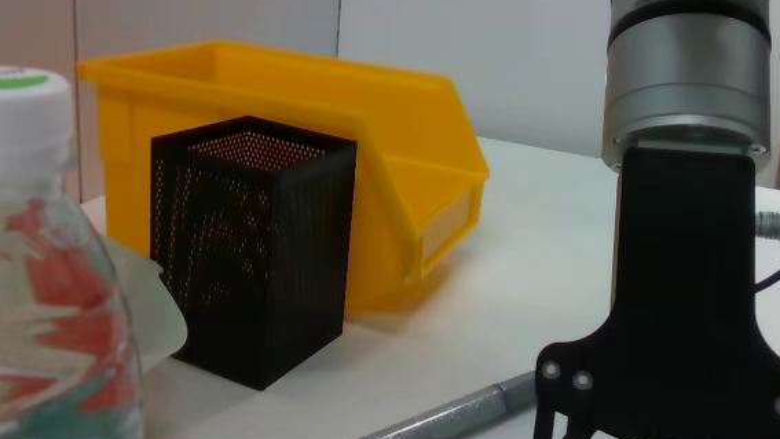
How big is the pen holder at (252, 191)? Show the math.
Actual span ≈ 13.7 cm
Edges: (236, 381), (257, 118)
Span in the image = sqrt((257 - 236)^2 + (381 - 118)^2) = 264 px
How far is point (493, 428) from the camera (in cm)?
38.6
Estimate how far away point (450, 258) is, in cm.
57.6
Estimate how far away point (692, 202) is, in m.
0.241
